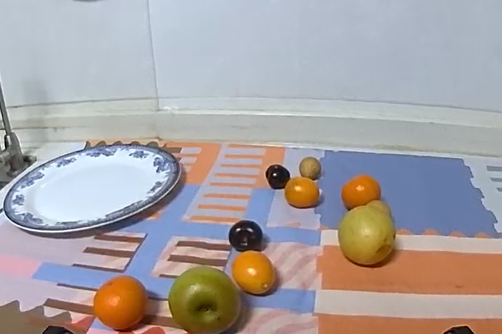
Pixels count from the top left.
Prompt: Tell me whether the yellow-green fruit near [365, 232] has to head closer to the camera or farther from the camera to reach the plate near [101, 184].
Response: farther

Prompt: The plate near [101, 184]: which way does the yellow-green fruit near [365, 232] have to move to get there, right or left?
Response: left

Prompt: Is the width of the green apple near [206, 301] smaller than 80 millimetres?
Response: yes

